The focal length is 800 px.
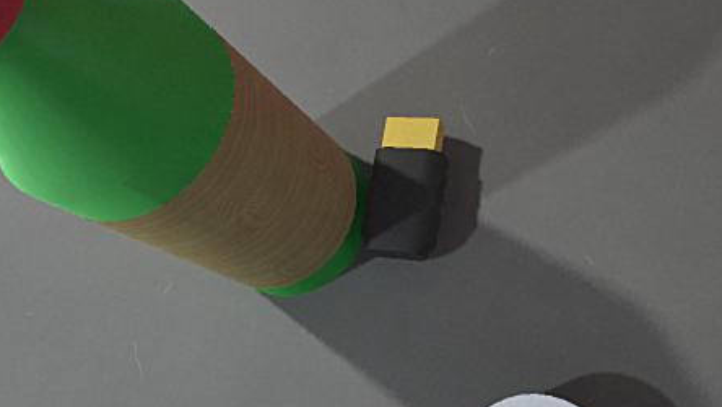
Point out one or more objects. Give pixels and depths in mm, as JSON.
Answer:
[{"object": "plug", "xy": [407, 191], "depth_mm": 282}, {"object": "bottle", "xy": [127, 109], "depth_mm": 189}]

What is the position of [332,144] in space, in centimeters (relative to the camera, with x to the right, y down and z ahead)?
(-1.0, -2.1, 28.5)

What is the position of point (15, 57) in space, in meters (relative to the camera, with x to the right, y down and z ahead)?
(-0.074, -0.031, 0.175)

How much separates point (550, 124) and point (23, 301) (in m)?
0.232

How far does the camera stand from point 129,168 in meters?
0.195

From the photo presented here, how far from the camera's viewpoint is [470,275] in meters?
0.282

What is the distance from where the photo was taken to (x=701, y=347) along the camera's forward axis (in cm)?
24.7

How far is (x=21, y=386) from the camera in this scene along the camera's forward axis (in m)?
0.339

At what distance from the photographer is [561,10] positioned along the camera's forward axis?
299 millimetres

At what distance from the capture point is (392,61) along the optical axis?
320mm

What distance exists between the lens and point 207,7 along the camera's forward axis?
365 millimetres

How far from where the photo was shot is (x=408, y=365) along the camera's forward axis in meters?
0.281
